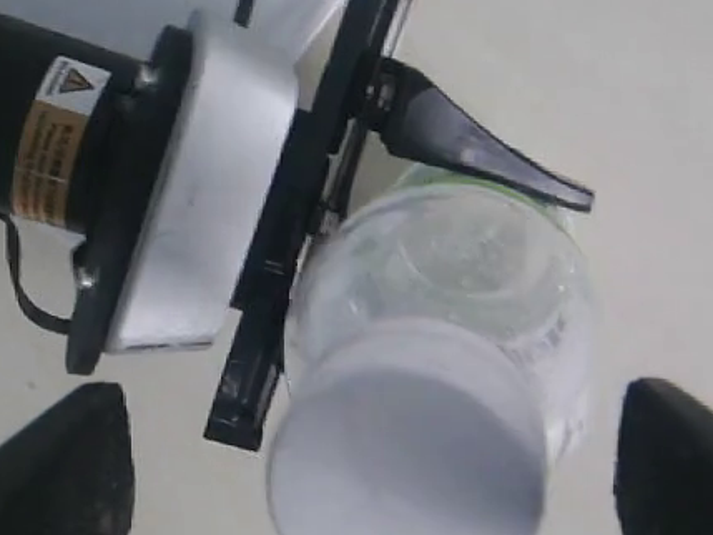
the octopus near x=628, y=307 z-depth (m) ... Can't see any octopus.
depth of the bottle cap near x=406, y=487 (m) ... 0.11
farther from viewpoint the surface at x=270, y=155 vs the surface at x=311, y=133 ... surface at x=311, y=133
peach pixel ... Not in frame.
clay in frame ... False.
